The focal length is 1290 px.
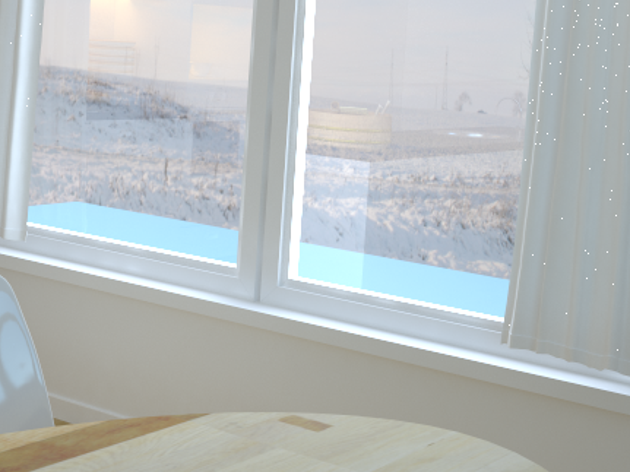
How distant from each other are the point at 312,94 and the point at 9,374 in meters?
1.71

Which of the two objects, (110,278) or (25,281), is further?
(25,281)

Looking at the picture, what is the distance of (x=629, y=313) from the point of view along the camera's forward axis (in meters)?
3.33

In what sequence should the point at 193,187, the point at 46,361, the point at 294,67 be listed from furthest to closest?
the point at 46,361 → the point at 193,187 → the point at 294,67

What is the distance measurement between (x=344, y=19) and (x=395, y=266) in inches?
30.4

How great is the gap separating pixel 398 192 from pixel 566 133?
685 mm

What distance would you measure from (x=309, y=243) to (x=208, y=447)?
1.97 m

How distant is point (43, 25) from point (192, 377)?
4.70 ft

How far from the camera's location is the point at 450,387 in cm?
379

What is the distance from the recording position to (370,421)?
7.92 feet

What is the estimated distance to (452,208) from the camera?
383cm

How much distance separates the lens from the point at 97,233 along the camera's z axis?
183 inches

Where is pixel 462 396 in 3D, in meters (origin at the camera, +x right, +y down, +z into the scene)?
(0.41, 0.45, 3.77)

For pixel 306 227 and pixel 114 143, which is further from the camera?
pixel 114 143

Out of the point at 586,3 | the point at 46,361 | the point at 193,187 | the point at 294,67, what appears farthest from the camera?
the point at 46,361

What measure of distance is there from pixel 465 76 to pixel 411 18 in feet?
0.83

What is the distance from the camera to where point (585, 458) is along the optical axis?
3.58 metres

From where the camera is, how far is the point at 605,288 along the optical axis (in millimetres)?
3359

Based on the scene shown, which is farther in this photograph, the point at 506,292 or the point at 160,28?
the point at 160,28

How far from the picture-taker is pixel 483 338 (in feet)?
12.4

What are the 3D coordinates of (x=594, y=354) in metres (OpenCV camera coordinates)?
(0.71, 0.29, 3.39)

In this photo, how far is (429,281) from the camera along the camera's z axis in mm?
3903

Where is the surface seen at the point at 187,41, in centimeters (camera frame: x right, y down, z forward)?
(-43, -66, 435)
